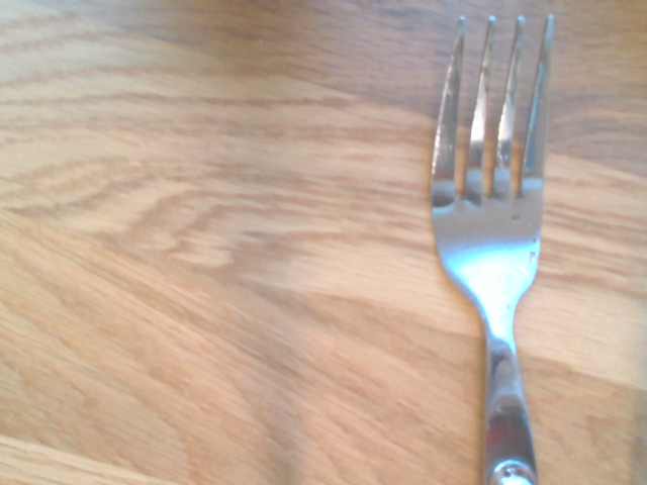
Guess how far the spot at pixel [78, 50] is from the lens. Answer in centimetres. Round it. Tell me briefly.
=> 11 cm.
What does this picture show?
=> It shows a silver-colored fork resting on a wooden surface.
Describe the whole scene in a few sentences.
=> A shiny metal fork lies on a light brown wooden surface with visible grain. It is on the right side of the view with its prongs pointing up, and its handle runs out of the bottom of the picture. The rest of the surface is empty, with a darker area along the top.
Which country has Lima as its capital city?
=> Lima is the capital of Peru.
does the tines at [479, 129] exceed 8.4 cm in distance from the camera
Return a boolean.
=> True
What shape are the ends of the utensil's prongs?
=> They are narrow and taper toward the tips.
